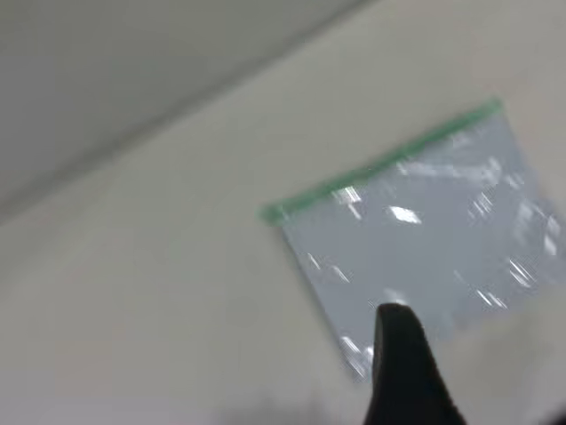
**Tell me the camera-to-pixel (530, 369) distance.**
20.4 inches

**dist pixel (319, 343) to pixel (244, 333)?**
2.9 inches

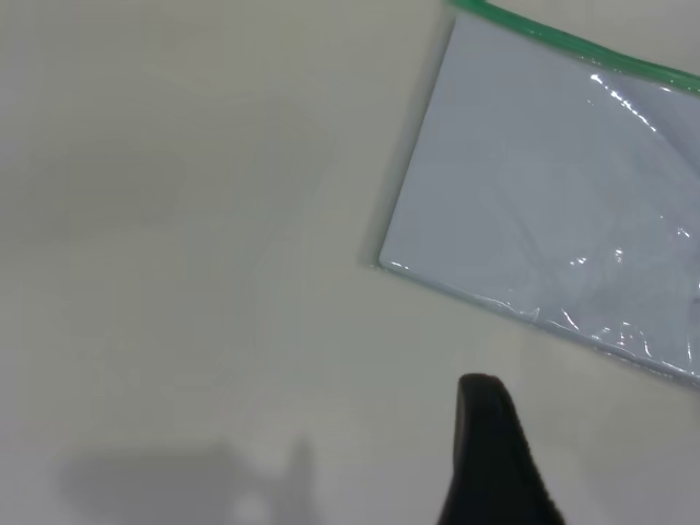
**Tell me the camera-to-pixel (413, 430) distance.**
16.6 inches

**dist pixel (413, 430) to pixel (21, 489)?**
8.9 inches

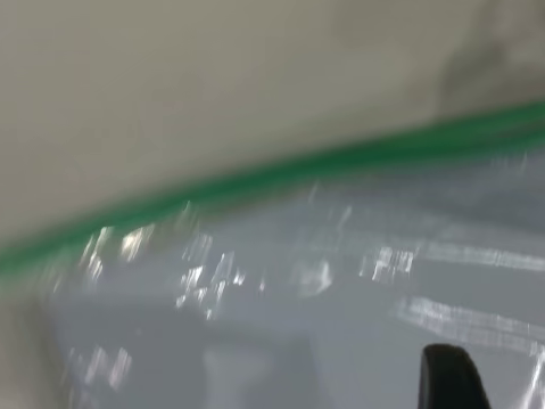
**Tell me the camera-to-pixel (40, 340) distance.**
10.9 inches

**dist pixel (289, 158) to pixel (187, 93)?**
2.0 inches

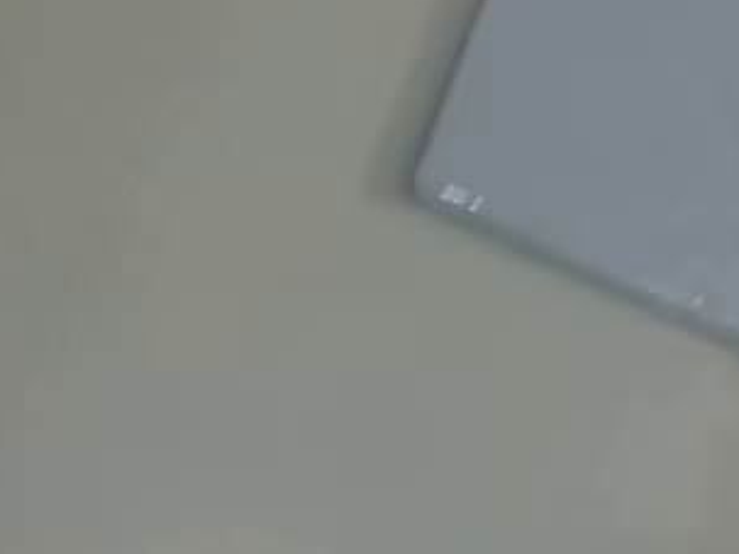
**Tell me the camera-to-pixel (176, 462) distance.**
16.2 inches

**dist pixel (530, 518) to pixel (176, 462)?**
4.1 inches

